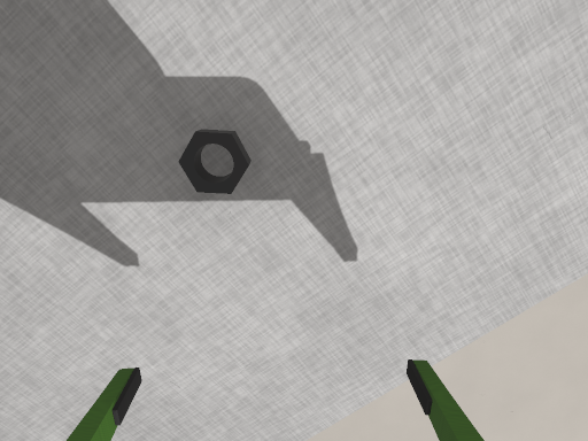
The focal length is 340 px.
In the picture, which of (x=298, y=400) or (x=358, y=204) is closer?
(x=358, y=204)

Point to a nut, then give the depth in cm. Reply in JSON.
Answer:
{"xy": [201, 173], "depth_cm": 15.1}

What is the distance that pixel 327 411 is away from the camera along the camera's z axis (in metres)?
0.211

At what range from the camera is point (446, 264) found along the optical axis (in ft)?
0.596

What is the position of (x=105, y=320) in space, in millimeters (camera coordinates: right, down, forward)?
(-101, 54, 184)

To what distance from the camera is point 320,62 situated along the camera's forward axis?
0.484ft

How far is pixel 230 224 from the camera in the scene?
0.556ft

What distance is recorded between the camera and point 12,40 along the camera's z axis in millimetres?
140

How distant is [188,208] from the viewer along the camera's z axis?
16.6 centimetres

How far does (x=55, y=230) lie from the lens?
0.167 m

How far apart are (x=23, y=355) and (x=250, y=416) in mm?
132

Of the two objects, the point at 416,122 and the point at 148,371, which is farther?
the point at 148,371

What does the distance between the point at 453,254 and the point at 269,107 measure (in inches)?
4.68

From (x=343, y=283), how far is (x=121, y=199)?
11.8cm

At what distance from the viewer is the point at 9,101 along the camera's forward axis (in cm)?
14.7

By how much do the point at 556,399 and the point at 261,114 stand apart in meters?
0.248

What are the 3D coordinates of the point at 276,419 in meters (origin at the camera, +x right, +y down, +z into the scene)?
(-0.011, 0.122, 0.212)

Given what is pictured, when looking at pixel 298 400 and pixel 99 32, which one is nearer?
pixel 99 32
